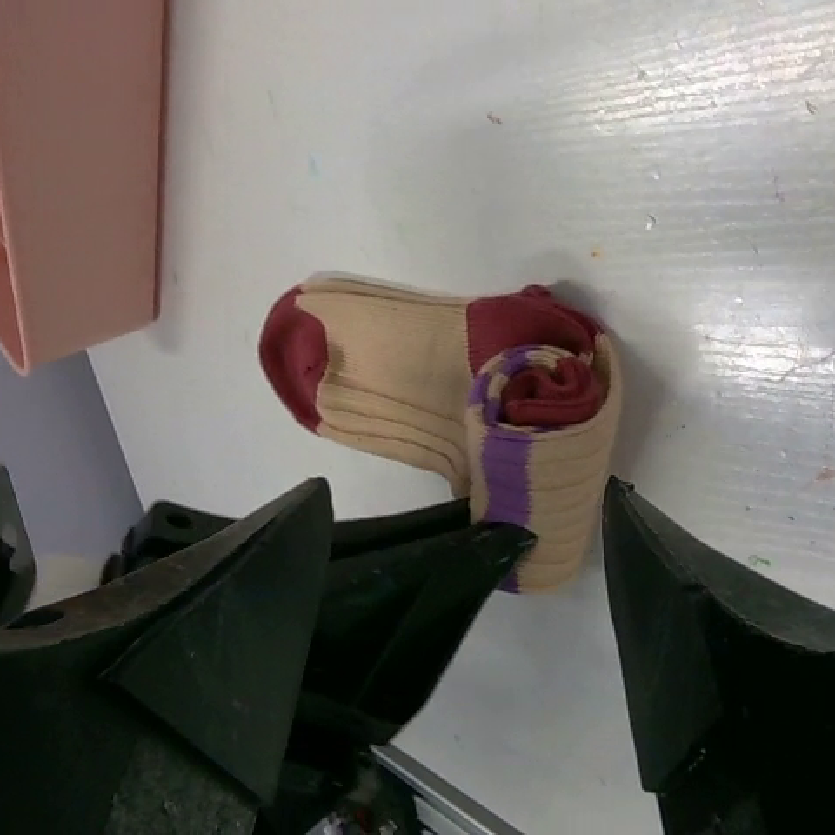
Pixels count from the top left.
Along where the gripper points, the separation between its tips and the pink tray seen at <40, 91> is 21.4 cm.
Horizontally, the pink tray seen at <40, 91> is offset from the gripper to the left.
